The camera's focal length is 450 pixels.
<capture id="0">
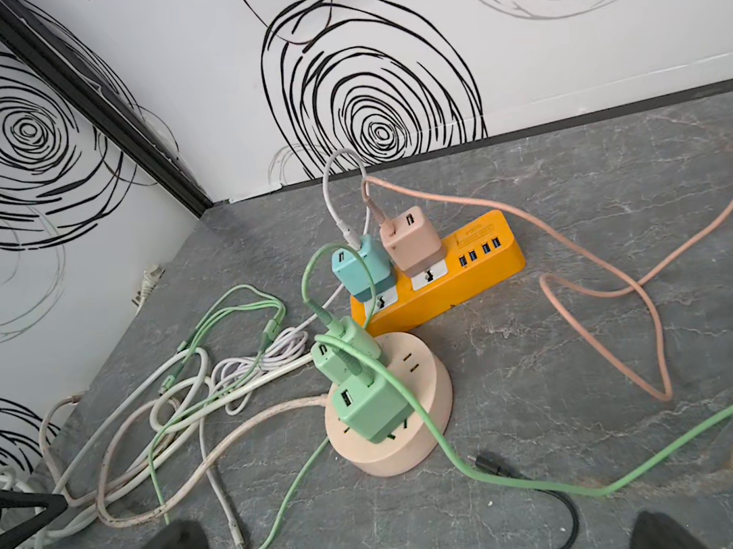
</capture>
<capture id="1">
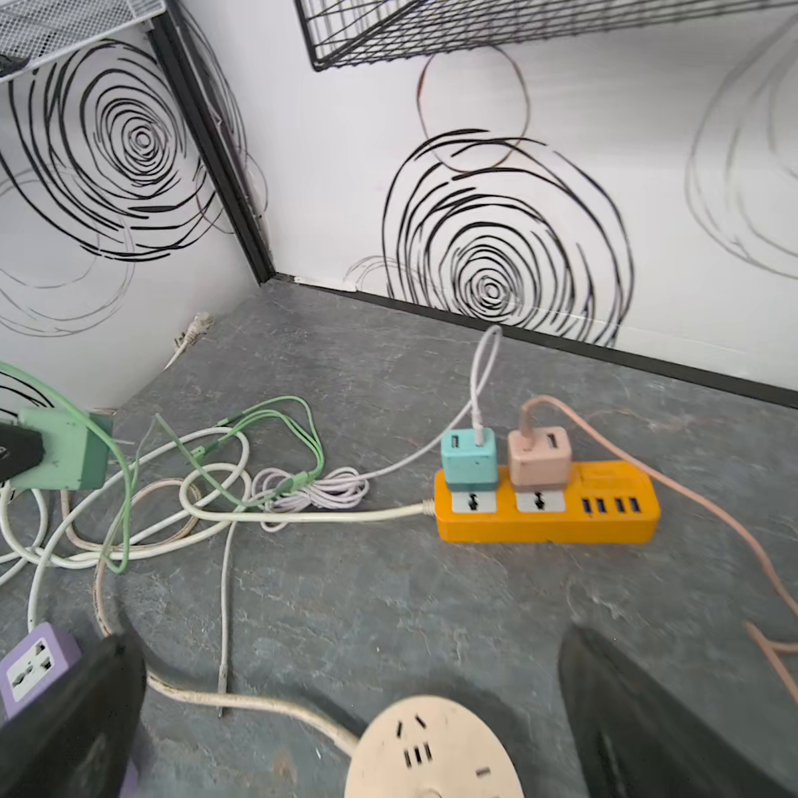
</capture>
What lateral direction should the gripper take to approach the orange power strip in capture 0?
Right.

